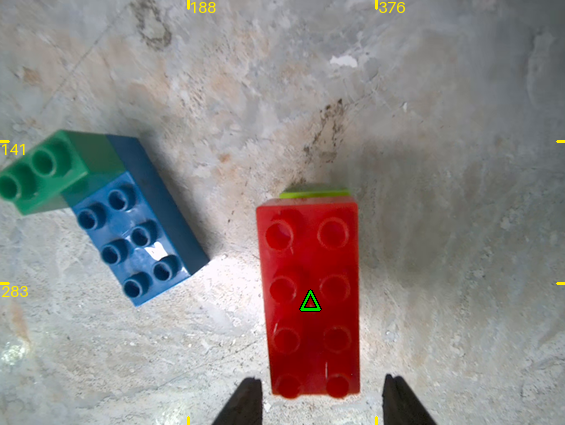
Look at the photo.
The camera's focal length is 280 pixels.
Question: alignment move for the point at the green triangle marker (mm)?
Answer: Left: 2 mm / up: 26 mm

